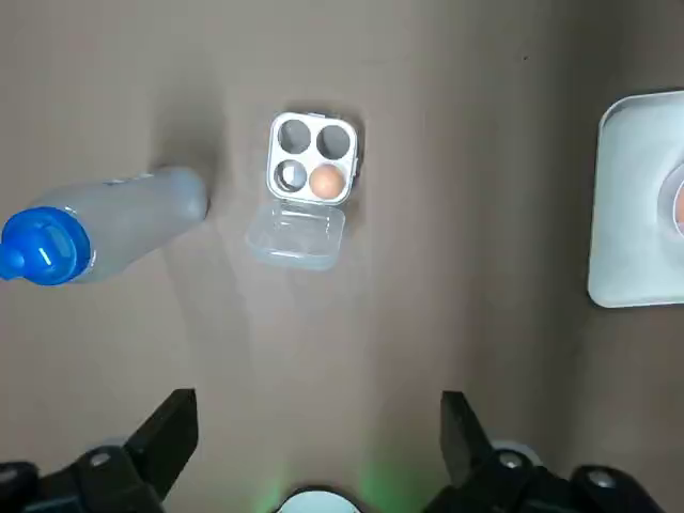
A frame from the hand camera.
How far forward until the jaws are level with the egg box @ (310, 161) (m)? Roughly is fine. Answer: Still 0.36 meters.
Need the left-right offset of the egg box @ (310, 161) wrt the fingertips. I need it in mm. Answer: Close to 38 millimeters left.
